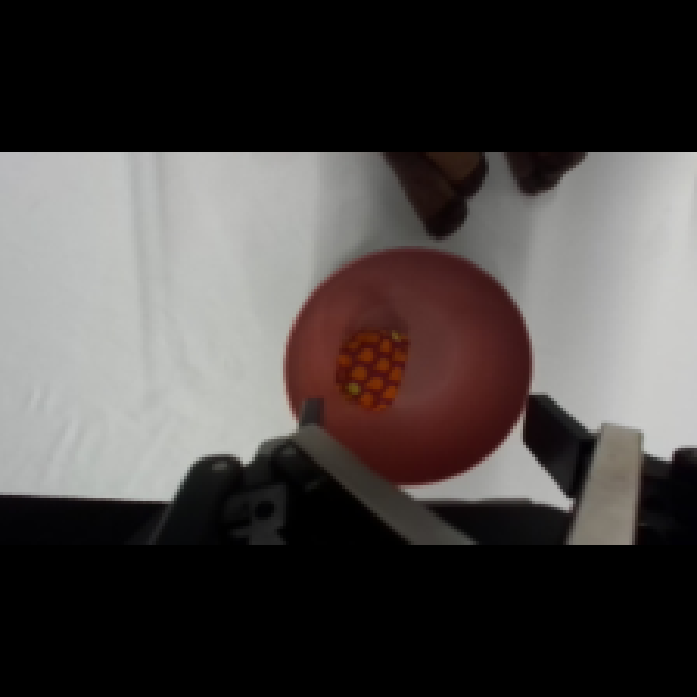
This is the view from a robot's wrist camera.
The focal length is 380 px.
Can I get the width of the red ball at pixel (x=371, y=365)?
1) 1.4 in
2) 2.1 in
2
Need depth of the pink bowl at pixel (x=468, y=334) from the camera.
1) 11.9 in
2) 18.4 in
1
